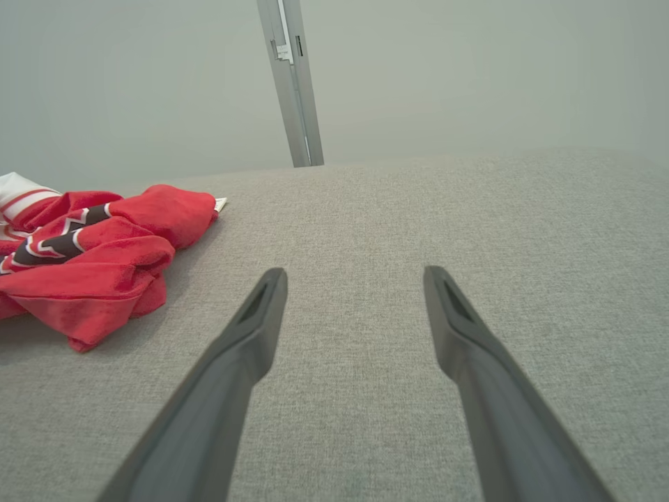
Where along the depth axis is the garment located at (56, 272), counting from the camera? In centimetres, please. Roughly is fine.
Its depth is about 22 centimetres.

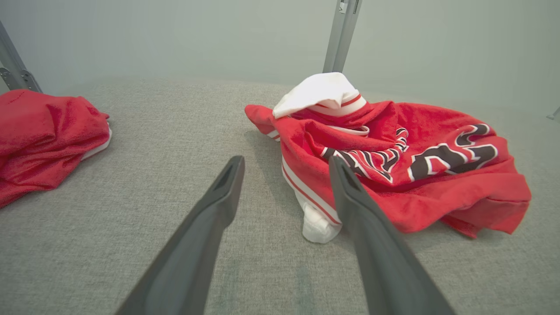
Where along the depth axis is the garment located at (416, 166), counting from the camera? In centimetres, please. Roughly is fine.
Its depth is about 16 centimetres.

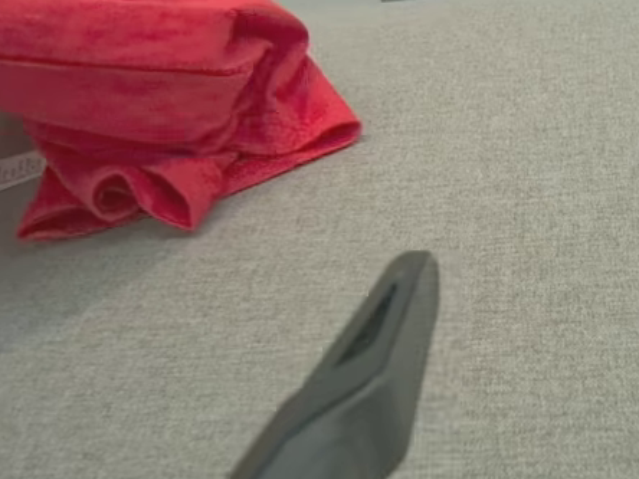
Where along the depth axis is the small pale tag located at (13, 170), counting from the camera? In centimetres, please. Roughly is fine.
Its depth is about 36 centimetres.

